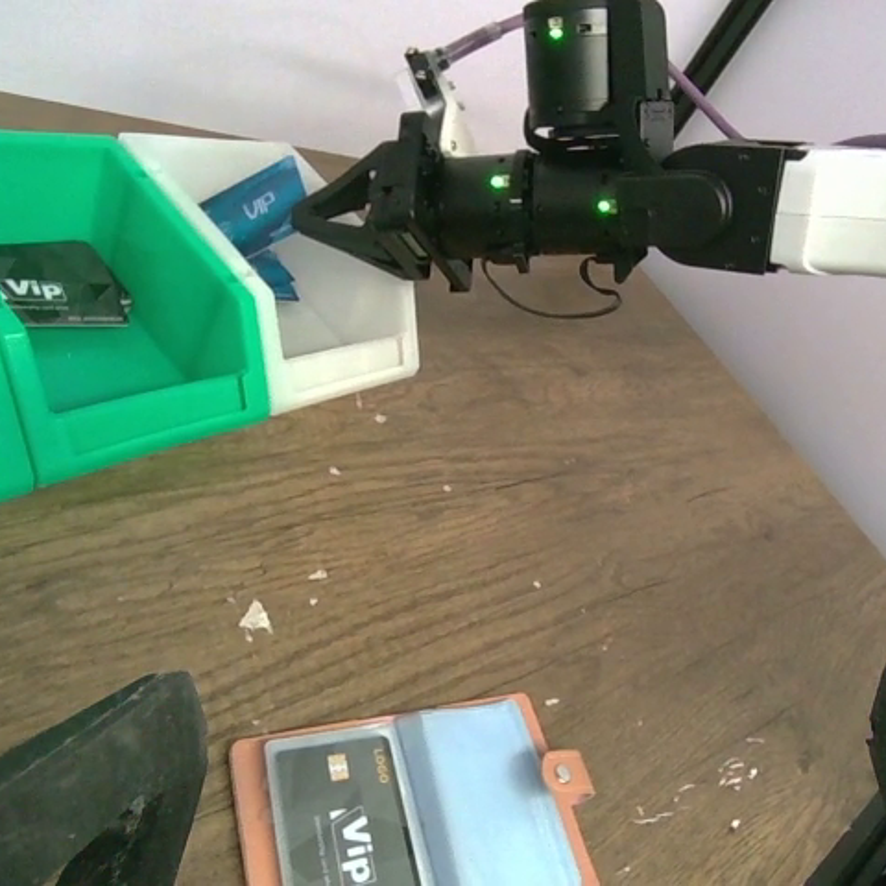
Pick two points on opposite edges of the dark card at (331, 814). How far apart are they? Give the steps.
True size ≈ 5.5 cm
Edges: (276, 822), (404, 805)
Size in pixels = √((404 - 276)² + (822 - 805)²) = 129 px
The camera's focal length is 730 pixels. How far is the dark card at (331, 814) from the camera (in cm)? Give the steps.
Depth = focal length × true size / size in pixels = 730 × 5.5 / 129 = 31.1 cm
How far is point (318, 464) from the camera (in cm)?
43.5
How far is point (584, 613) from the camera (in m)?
0.47
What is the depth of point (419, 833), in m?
0.32
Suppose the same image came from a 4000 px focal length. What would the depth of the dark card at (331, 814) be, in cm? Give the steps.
Depth = focal length × true size / size in pixels = 4000 × 5.5 / 129 = 170.5 cm
